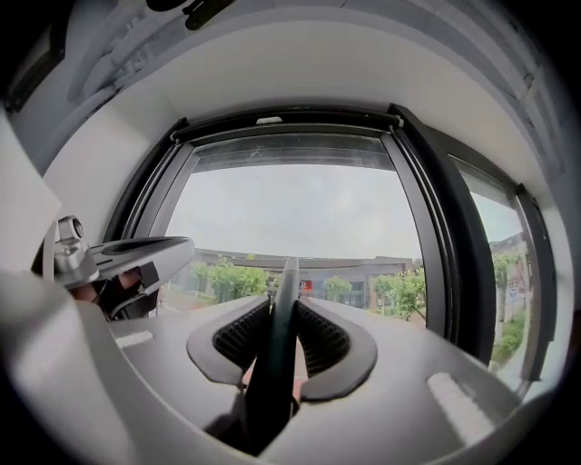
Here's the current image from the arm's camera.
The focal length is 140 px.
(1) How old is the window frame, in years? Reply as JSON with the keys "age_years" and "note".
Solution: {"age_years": null, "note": "The frame's age can't be told from the photo."}
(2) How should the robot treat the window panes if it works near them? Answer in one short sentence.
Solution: Move slowly and press only lightly, since glass can scratch or crack.
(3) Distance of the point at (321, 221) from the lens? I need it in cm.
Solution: 34.0
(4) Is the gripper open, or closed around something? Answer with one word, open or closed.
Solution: Closed
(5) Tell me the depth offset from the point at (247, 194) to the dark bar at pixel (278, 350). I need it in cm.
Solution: -32.5
